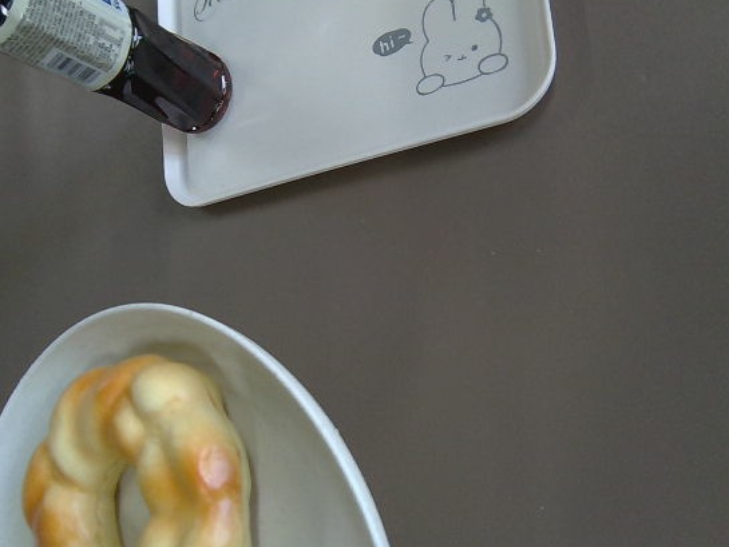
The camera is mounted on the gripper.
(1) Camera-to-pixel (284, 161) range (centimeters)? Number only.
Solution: 45.2
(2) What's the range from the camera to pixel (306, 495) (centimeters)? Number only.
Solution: 18.0
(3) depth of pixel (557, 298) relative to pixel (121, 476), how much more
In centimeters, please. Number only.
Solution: 13.6
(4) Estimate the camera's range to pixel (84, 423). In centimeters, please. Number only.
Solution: 21.0
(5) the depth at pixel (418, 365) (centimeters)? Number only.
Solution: 38.7
